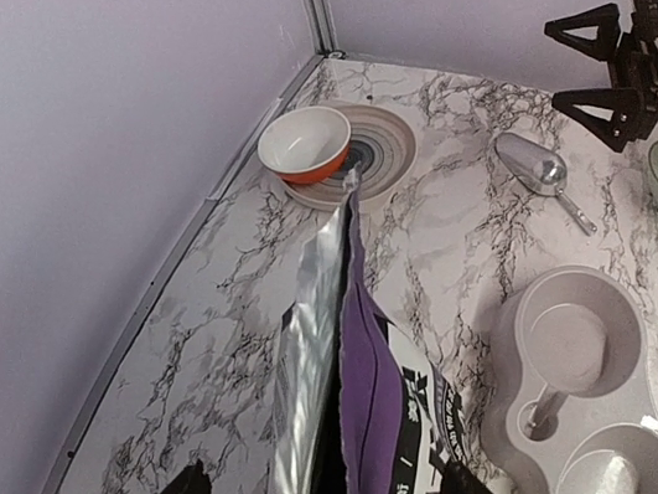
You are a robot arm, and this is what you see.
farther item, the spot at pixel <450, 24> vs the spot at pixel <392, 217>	the spot at pixel <450, 24>
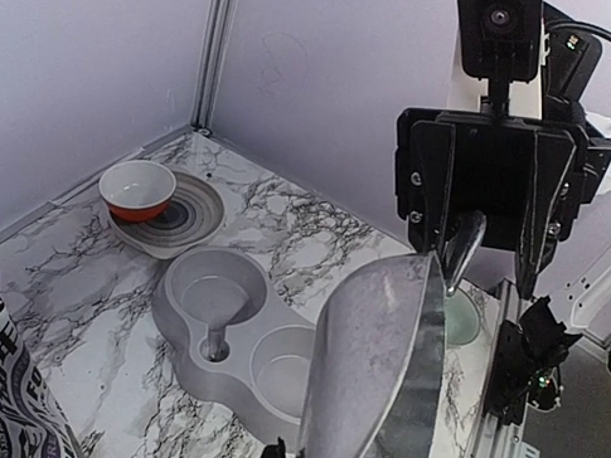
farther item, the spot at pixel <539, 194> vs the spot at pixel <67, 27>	the spot at pixel <67, 27>
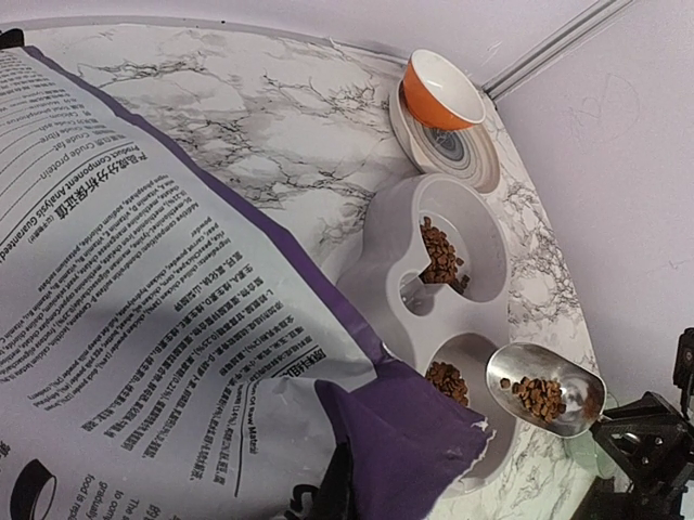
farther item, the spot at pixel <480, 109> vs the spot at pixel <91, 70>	the spot at pixel <480, 109>
